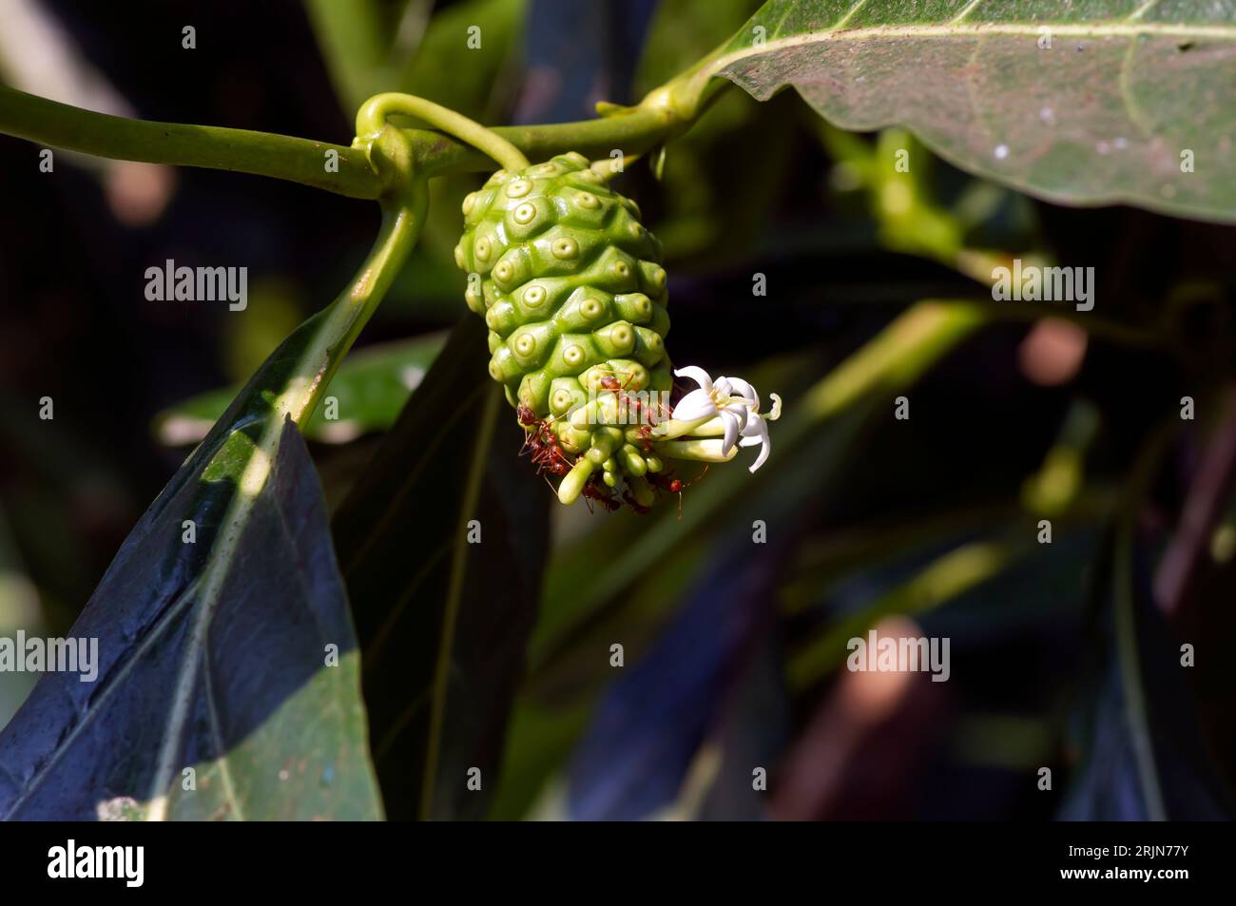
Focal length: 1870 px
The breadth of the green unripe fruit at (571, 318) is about 2.9cm.
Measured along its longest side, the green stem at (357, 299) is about 4.3cm.
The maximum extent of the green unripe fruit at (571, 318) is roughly 5.5cm.
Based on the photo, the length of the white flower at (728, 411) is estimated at 2.0cm.
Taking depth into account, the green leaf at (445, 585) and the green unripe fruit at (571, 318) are 9.2cm apart.
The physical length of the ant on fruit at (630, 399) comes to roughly 1.0cm.
